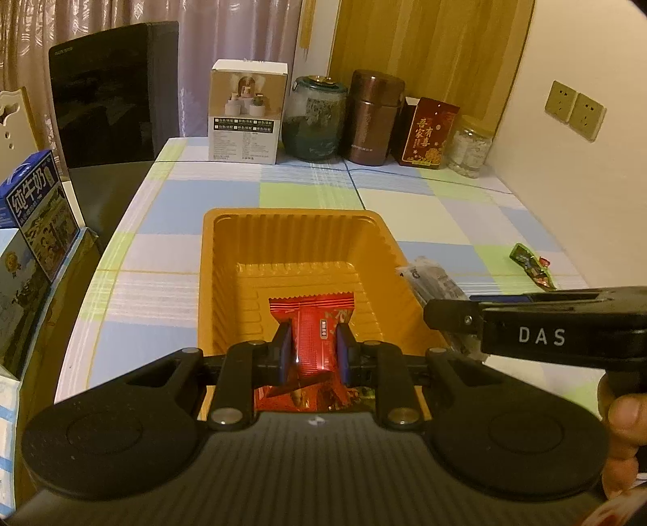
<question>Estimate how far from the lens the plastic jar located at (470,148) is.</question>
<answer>about 0.622 m</answer>
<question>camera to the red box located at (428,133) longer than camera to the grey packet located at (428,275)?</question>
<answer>yep</answer>
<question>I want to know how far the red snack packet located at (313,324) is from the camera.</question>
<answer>about 0.154 m</answer>
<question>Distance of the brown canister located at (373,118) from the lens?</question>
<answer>about 0.550 m</answer>
